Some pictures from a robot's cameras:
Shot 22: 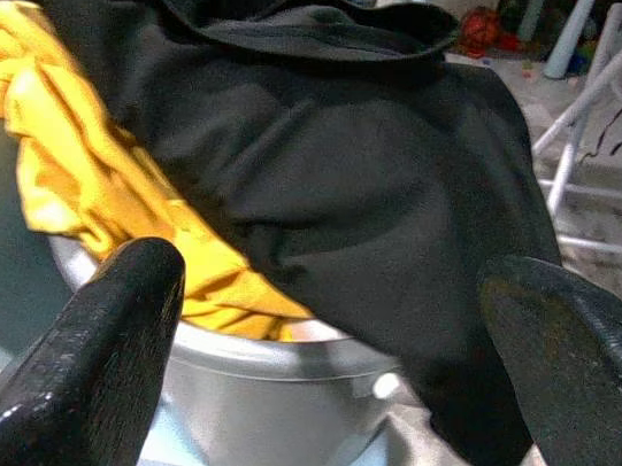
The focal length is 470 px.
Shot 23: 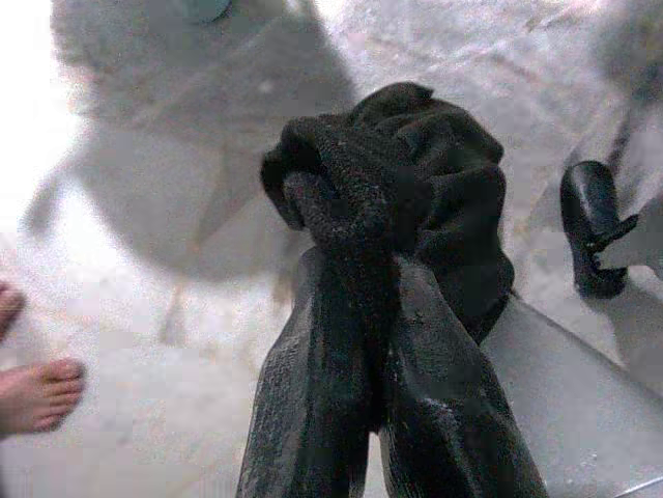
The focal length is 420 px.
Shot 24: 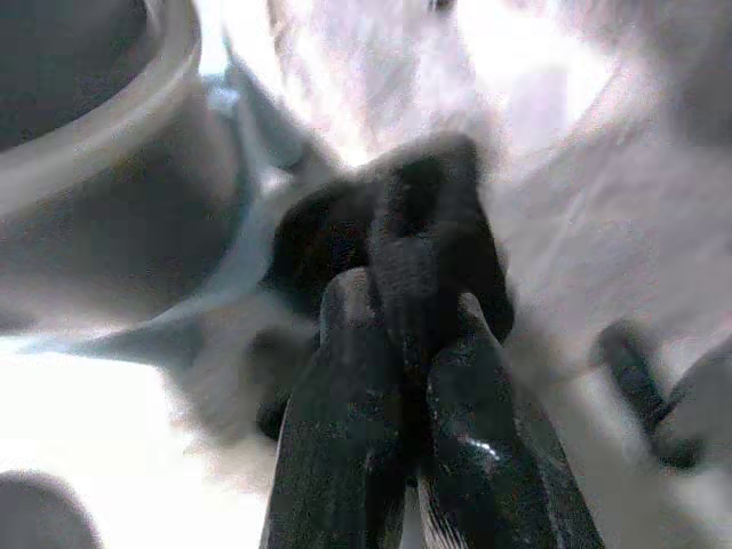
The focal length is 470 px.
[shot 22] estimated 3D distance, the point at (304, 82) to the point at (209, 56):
0.048 m
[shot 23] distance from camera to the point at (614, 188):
0.576 m
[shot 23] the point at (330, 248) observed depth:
0.067 m
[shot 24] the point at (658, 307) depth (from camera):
0.628 m
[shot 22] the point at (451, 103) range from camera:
0.261 m
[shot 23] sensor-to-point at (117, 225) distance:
0.628 m
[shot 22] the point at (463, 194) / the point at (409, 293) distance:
0.061 m
